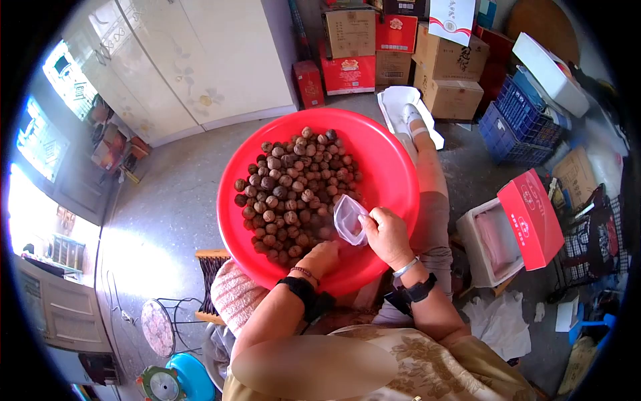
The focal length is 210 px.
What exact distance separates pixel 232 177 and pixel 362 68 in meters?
1.09

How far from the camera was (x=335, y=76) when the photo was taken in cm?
110.8

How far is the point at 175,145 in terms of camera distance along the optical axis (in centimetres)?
152.4

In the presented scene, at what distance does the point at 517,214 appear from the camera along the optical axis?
0.41 metres

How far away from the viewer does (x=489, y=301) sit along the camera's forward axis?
1.642 feet

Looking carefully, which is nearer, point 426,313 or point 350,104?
point 426,313

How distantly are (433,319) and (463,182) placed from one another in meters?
0.95

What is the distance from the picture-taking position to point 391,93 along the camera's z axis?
1210 millimetres

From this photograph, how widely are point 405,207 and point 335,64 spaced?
1035 millimetres

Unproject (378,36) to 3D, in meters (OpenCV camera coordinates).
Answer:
(0.315, -0.990, 0.887)

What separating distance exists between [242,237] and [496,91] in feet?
5.16

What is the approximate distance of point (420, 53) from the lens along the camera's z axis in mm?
911

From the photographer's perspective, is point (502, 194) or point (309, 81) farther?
point (309, 81)

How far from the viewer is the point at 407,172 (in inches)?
19.00

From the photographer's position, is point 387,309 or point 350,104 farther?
point 350,104

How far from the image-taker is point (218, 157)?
126.8 cm

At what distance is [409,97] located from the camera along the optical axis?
119.1 cm

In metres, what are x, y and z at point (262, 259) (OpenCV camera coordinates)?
(-0.156, 0.137, 0.484)

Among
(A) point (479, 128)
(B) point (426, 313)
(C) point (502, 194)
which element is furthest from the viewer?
(A) point (479, 128)

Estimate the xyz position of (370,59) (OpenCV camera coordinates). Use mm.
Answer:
(280, -905, 1031)

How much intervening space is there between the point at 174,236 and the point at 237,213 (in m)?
0.96

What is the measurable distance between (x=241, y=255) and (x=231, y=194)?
7.27 inches

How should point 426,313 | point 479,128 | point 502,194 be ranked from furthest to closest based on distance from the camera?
point 479,128, point 502,194, point 426,313
